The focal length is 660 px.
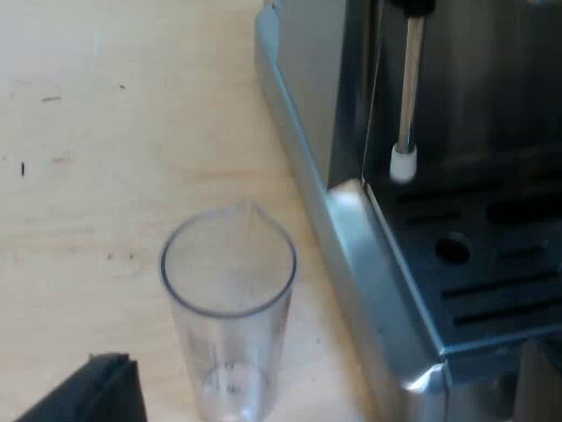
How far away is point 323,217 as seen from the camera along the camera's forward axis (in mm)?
366

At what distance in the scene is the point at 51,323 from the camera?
14.28 inches

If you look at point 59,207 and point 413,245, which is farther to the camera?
point 59,207

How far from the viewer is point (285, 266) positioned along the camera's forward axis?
26.1cm

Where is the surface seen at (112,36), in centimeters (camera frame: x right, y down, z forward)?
(-12.9, -13.4, 52.9)

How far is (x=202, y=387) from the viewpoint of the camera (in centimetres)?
29.5

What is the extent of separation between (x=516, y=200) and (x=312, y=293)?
12.5cm

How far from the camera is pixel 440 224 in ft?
1.12

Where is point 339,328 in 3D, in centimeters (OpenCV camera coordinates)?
(3.3, 6.6, 36.5)

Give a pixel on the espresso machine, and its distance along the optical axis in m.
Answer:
(315, 77), 0.351 m

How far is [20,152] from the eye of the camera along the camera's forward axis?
0.45 m

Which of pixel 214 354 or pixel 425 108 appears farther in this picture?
pixel 425 108

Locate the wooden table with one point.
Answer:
(85,132)

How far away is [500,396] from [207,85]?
306mm

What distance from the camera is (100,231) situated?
0.40 metres

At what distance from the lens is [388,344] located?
0.30m

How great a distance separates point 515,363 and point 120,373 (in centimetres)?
23.2

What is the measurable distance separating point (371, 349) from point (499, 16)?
0.17m

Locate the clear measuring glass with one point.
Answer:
(227, 318)

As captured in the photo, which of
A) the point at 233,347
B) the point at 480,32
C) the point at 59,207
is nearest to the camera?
the point at 233,347
